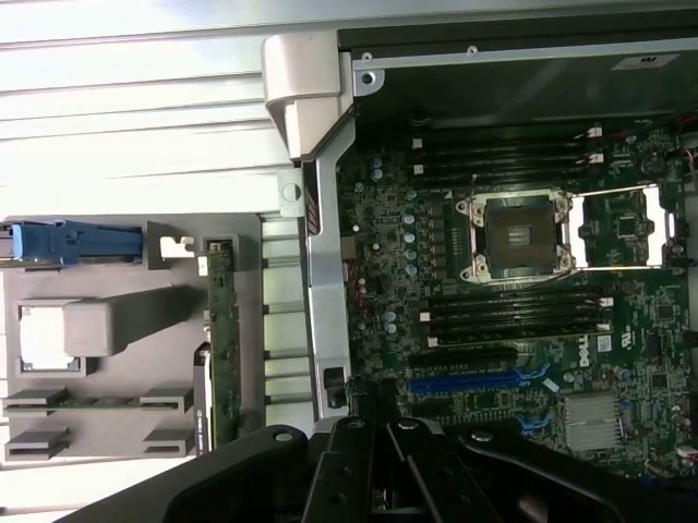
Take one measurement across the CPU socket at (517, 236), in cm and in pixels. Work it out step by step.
Actual size ~ 7.8 cm
Edges: (469, 240), (561, 234)
Apparent size = sqrt((561 - 469)**2 + (240 - 234)**2) = 92 px
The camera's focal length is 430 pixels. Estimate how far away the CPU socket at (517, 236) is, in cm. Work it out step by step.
Distance from the camera = focal length * actual size / apparent size = 430 * 7.8 / 92 = 36.5 cm
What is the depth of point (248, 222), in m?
0.36
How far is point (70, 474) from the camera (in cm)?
37.6
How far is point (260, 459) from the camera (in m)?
0.09
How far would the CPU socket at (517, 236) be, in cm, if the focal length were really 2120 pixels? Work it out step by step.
Distance from the camera = focal length * actual size / apparent size = 2120 * 7.8 / 92 = 179.7 cm
